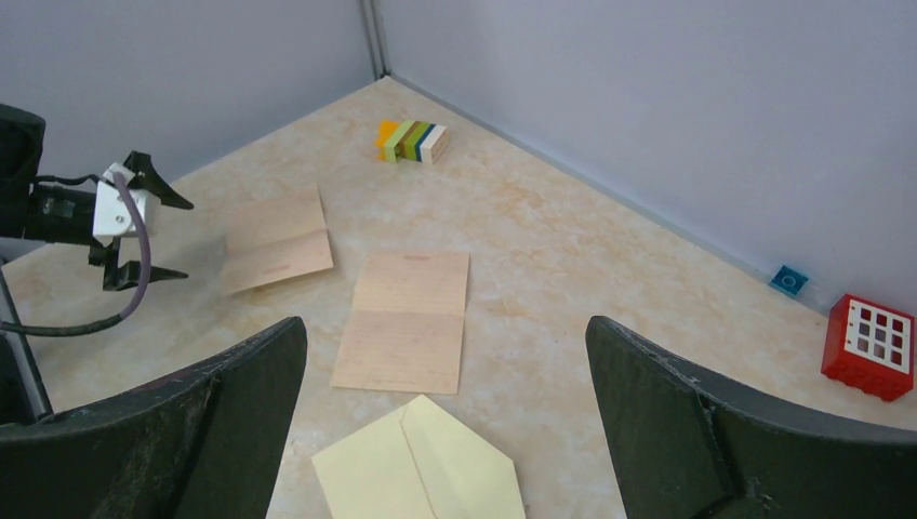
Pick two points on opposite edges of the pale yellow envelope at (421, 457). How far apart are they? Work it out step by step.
Physical span: about 19.1 cm
Opposite edges: (314, 457), (506, 457)
Span in pixels = 506 - 314 = 192 px
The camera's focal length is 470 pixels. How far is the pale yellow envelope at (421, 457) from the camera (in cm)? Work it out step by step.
Distance from the camera = focal length * physical span / span in pixels = 470 * 19.1 / 192 = 46.8 cm
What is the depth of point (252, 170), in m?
0.774
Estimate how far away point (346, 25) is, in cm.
89.7
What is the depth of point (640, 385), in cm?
10.7
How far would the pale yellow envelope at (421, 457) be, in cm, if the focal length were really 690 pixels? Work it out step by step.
Distance from the camera = focal length * physical span / span in pixels = 690 * 19.1 / 192 = 68.6 cm
